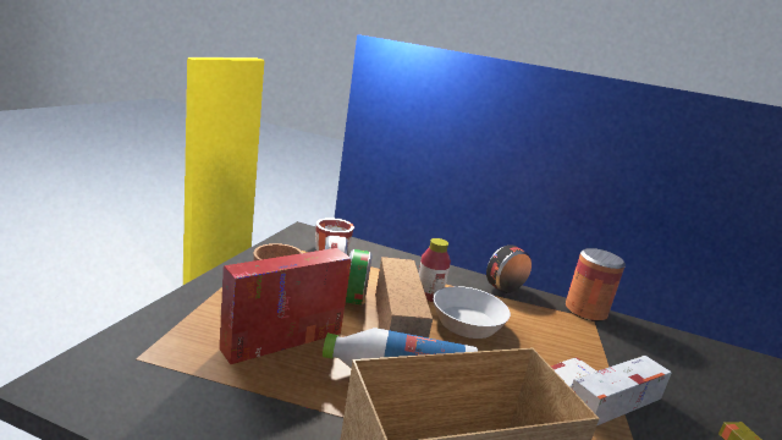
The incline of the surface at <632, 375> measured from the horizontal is 0°.
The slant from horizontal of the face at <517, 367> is 90°.
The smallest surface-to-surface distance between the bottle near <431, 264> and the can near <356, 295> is 85 millimeters.
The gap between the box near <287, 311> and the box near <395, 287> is 58 millimeters.
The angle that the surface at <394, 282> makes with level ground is 1°.
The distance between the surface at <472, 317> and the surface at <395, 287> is 169 millimeters.
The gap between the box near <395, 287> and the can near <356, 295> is 15 millimeters.
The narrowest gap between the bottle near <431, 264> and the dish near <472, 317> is 11 millimeters.
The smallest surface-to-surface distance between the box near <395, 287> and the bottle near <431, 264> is 21 millimeters.
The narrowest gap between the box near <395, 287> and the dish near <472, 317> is 29 millimeters.
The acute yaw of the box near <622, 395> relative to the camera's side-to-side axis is 31°.
